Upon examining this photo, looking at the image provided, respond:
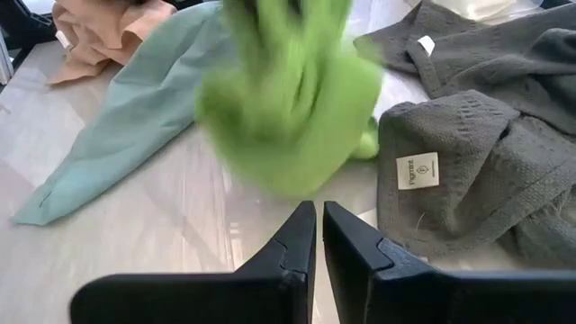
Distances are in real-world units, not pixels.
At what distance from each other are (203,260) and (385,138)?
0.534 feet

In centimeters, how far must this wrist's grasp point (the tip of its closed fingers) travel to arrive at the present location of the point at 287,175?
5.7

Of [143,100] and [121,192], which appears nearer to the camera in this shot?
[121,192]

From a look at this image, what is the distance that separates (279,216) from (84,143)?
8.61 inches

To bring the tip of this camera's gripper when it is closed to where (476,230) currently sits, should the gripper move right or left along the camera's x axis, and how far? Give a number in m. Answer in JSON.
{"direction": "right", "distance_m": 0.101}

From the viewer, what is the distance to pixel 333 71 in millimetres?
150

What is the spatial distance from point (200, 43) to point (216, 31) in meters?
0.023

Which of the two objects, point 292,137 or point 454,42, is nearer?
point 292,137

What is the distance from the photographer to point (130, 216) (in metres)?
0.228

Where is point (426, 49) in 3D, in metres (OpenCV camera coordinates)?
(0.141, -0.121, 0.307)

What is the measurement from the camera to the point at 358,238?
74mm

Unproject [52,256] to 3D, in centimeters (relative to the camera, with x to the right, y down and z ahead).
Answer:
(-17.7, 6.8, 21.1)

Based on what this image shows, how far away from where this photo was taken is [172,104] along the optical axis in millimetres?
308

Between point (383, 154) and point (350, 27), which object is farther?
point (350, 27)

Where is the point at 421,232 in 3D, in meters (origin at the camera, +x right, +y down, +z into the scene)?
(0.084, 0.046, 0.190)

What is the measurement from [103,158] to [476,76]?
0.355 meters

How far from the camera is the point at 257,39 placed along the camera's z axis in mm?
149

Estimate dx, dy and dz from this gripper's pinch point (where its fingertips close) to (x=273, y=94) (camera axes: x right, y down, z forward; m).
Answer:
(-0.021, -0.053, 0.036)

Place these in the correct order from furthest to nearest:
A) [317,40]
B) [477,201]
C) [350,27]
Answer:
[350,27]
[477,201]
[317,40]

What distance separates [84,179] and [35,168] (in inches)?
2.35

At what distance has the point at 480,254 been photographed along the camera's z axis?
0.605 feet

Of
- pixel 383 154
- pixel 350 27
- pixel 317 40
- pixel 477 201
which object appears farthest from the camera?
pixel 350 27

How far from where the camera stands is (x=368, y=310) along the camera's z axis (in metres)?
0.061

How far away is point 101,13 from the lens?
1.141ft

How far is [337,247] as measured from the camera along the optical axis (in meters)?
0.084

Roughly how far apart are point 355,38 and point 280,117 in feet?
0.897

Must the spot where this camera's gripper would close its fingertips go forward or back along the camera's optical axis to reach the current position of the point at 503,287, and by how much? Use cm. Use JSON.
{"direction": "back", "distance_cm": 7.5}
